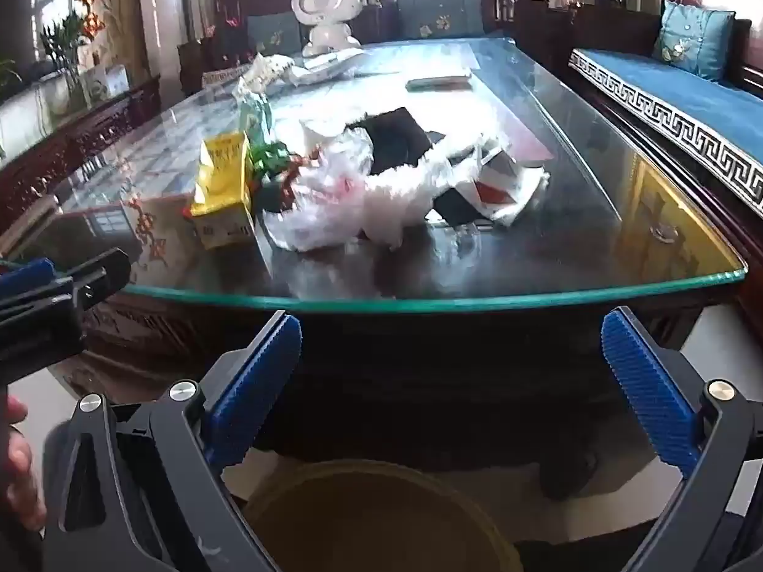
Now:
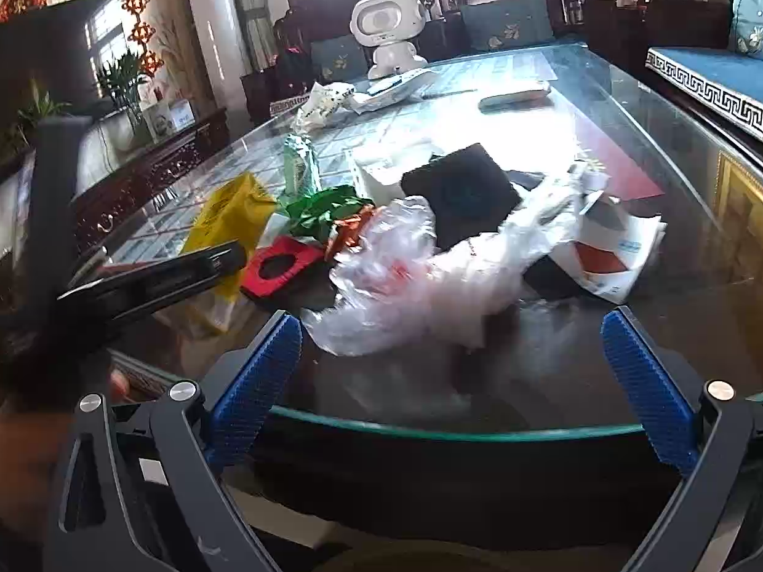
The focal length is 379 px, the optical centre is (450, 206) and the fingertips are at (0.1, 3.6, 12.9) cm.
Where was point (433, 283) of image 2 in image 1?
[368, 192]
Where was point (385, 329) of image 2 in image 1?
[329, 228]
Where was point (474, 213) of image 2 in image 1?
[398, 156]
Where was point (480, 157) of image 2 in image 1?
[405, 117]
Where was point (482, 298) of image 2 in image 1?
[403, 206]
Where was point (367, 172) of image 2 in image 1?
[307, 127]
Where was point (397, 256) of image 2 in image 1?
[344, 171]
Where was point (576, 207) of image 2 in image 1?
[478, 156]
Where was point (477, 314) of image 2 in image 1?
[399, 219]
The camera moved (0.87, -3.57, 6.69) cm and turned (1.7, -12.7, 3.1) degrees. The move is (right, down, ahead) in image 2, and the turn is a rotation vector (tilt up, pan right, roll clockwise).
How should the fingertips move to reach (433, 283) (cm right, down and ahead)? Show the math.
Same point in image 1: (368, 192)
Lens distortion: small
With the camera's turn undone = (368, 192) rotated by (-1.7, 12.7, -3.1) degrees = (453, 206)
Parallax in y = 206 - 283 = -77 px
Pixels from centre = 206 - 206 = 0 px
Depth = (focal length * move down - pixels from centre * move ahead) / parallax = (379 * (-3.57) - 0 * 6.69) / (-77) = (-1353.03 - 0) / (-77) = -1353.03 / (-77) = 17.6 cm
Right of the camera = (x - centre x) * depth / focal length = (433 - 450) * 17.6 / 379 = -0.8 cm
Down from the camera = (y - centre y) * depth / focal length = (283 - 206) * 17.6 / 379 = 3.6 cm
Offset = (right, down, depth) - fingertips = (-0.8, 3.6, 17.6) - (0.1, 3.6, 12.9) = (-0.9, 0.0, 4.7) cm
Would the fingertips close on that exact spot? no
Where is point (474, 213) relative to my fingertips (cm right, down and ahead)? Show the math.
Same point in image 1: (398, 156)
Lens distortion: small
With the camera's turn undone = (398, 156) rotated by (-1.7, 12.7, -3.1) degrees = (480, 168)
Parallax in y = 168 - 213 = -45 px
Pixels from centre = 168 - 206 = -38 px
Depth = (focal length * move down - pixels from centre * move ahead) / parallax = (379 * (-3.57) - (-38) * 6.69) / (-45) = (-1353.03 - (-254.22)) / (-45) = -1098.81 / (-45) = 24.4 cm
Right of the camera = (x - centre x) * depth / focal length = (474 - 450) * 24.4 / 379 = 1.5 cm
Down from the camera = (y - centre y) * depth / focal length = (213 - 206) * 24.4 / 379 = 0.5 cm
Offset = (right, down, depth) - fingertips = (1.5, 0.5, 24.4) - (0.1, 3.6, 12.9) = (1.4, -3.1, 11.5) cm
Would the fingertips close on that exact spot? no
